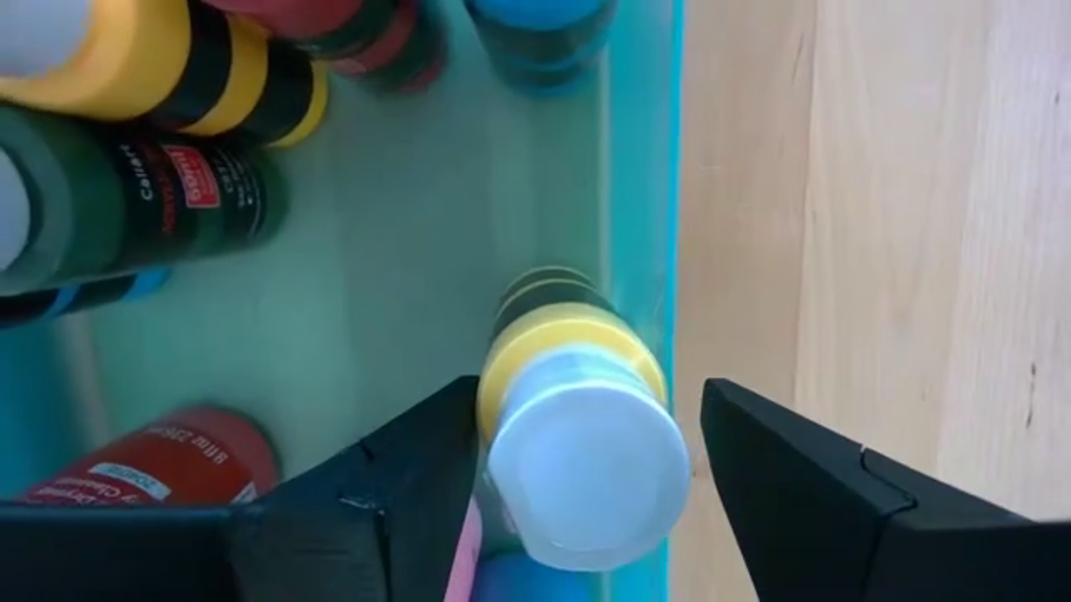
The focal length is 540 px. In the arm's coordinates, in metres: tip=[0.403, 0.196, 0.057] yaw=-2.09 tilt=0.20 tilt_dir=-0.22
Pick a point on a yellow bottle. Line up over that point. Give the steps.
Yellow bottle: at (576, 425)
Spot straight below the gripper: (590, 400)
Gap right in the image ~ -0.003 m
Gap up in the image ~ 0.009 m (measured parallel to the ground, though from here the point appears below the landing spot)
Image right, in the arm's axes = (cos(yaw), sin(yaw)) = (cos(-2.09), sin(-2.09)) = (-0.496, -0.868)
Image up, in the arm's axes = (-sin(yaw), cos(yaw)) = (0.868, -0.496)
Move = gap right * image right + gap up * image up = -0.003 * (-0.496, -0.868) + 0.009 * (0.868, -0.496) = (0.009, -0.002) m
New position = tip + move = (0.403, 0.196) + (0.009, -0.002) = (0.412, 0.194) m
Length of the move = sqrt(0.009**2 + (-0.002)**2) = 0.009 m
Lined up to begin with (within 0.02 m)? 0.009 < 0.02, so yes
